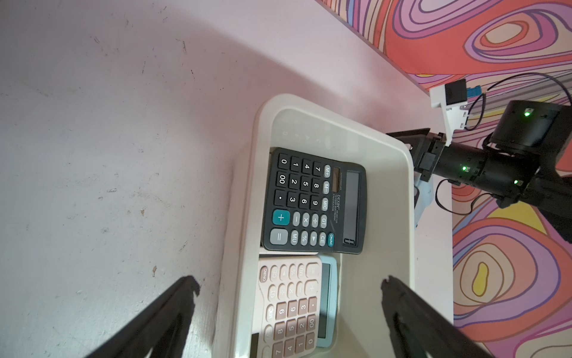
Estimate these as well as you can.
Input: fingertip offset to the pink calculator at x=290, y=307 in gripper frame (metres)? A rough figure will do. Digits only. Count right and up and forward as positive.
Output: [0.00, -0.17, 0.10]
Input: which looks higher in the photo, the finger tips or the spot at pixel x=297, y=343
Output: the finger tips
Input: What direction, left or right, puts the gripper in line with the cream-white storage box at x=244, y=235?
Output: left
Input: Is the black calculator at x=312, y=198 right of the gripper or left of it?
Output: right
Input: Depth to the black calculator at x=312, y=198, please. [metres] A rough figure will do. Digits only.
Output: 0.26
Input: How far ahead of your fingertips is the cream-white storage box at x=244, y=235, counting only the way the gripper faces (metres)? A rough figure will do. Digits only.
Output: 0.04
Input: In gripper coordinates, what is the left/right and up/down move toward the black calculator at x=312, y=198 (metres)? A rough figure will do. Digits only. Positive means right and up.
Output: [0.03, -0.06]
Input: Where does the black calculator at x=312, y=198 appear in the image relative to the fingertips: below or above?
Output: above
